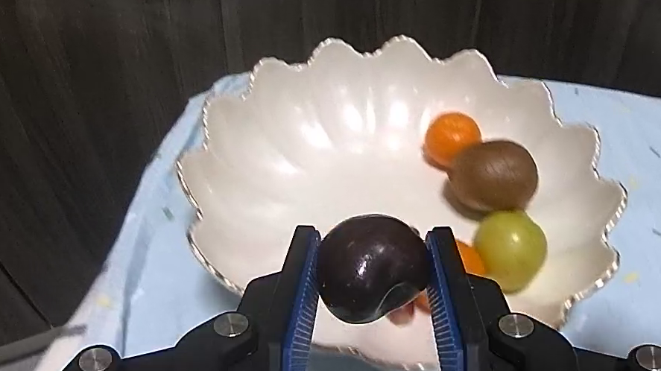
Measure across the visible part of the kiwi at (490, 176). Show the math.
Actual size ≈ 6.3 cm
Endpoints: (447, 181), (537, 172)
Apparent size = √((537 - 447)² + (181 - 172)²) = 90 px
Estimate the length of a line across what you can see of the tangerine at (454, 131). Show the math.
Actual size ≈ 4.8 cm
Endpoints: (425, 157), (471, 117)
Apparent size = √((471 - 425)² + (157 - 117)²) = 61 px
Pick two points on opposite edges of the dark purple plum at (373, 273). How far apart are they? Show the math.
Actual size ≈ 2.6 cm
Endpoints: (360, 215), (383, 317)
Apparent size = √((383 - 360)² + (317 - 215)²) = 105 px
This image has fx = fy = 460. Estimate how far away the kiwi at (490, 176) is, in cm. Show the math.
Depth = focal length × actual size / apparent size = 460 × 6.3 / 90 = 32.2 cm
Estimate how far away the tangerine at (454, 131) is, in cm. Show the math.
Depth = focal length × actual size / apparent size = 460 × 4.8 / 61 = 36.2 cm
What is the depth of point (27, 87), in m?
0.39
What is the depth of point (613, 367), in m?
0.07
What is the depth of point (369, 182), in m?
0.35
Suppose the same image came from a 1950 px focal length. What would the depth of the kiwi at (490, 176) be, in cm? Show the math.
Depth = focal length × actual size / apparent size = 1950 × 6.3 / 90 = 136.5 cm
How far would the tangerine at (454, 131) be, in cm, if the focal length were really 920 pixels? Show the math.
Depth = focal length × actual size / apparent size = 920 × 4.8 / 61 = 72.4 cm
